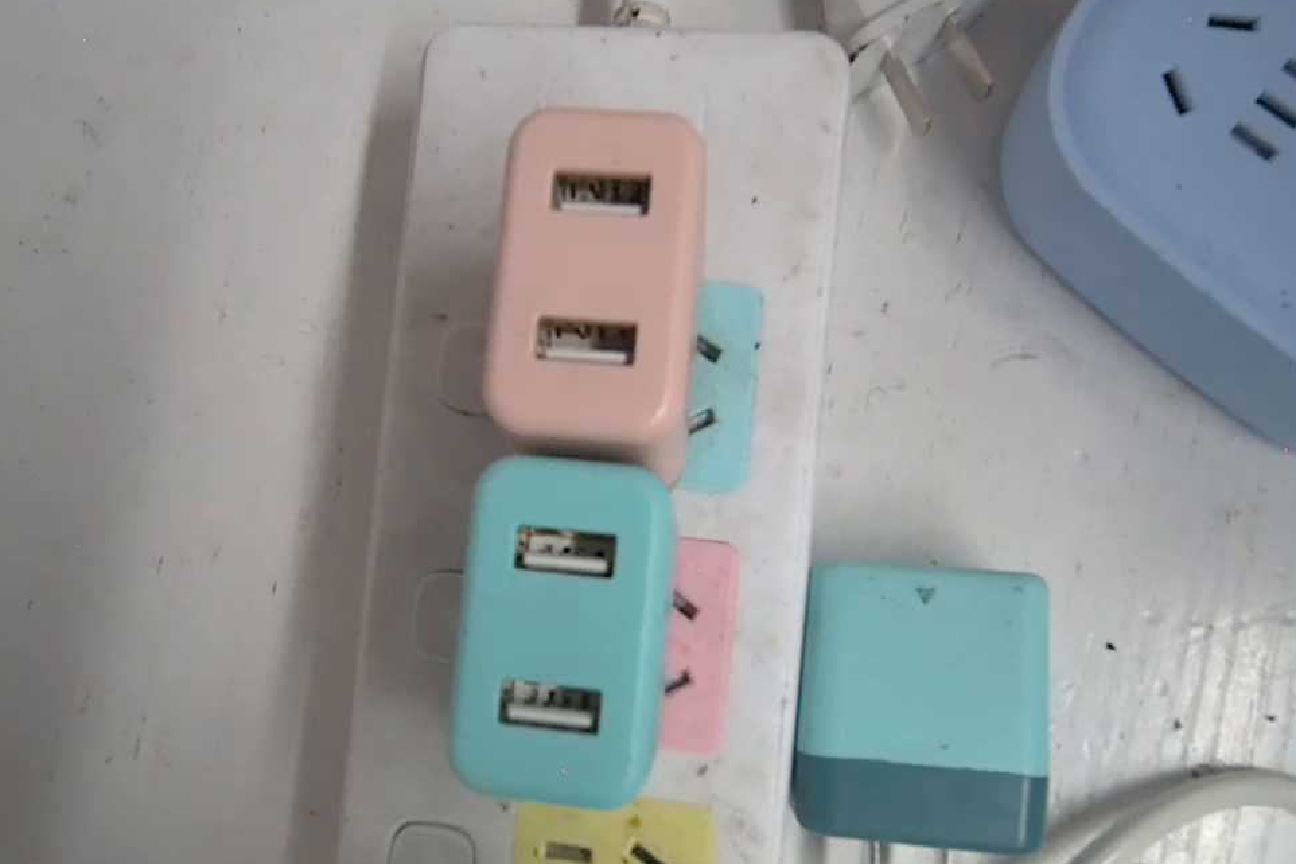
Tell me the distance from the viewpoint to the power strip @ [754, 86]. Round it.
Approximately 16 cm

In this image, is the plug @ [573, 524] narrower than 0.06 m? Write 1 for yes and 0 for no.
1

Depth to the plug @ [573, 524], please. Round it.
Approximately 11 cm

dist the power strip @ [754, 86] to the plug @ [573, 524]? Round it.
Approximately 9 cm

